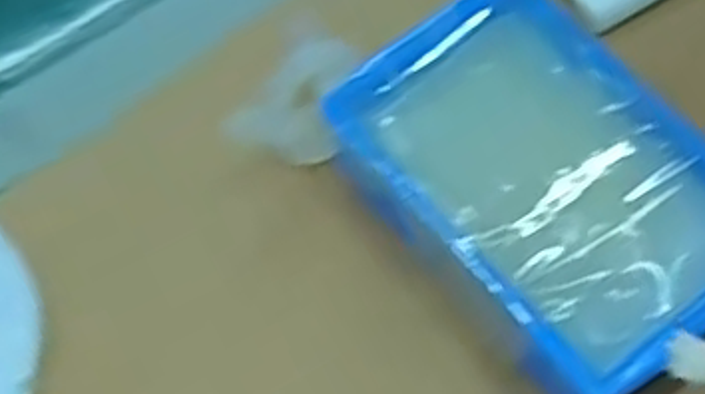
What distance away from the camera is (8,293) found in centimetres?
40.6

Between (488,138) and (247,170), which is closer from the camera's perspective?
(488,138)

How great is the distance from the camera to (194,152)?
42.6 centimetres

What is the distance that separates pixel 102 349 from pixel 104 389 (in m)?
0.014

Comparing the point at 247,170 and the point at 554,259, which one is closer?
the point at 554,259

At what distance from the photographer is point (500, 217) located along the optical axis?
0.373 m

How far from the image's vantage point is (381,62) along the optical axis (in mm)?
394

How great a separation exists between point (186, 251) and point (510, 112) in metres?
0.132

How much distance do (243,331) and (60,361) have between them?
2.61 inches

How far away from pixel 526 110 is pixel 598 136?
2.7 centimetres

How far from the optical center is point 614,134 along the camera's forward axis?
1.240 feet

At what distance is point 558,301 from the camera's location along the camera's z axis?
14.35 inches

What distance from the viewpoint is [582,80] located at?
1.284 ft

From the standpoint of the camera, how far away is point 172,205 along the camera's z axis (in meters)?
0.424

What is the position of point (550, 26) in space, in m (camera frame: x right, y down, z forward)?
(0.072, -0.062, 0.403)

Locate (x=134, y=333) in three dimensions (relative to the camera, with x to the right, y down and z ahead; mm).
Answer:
(-80, 50, 413)

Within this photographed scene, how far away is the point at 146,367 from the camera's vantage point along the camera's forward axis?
16.18 inches

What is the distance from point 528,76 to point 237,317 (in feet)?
0.458

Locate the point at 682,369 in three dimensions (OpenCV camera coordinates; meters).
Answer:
(0.084, 0.044, 0.283)

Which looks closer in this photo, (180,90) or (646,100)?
(646,100)

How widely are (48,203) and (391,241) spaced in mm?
127
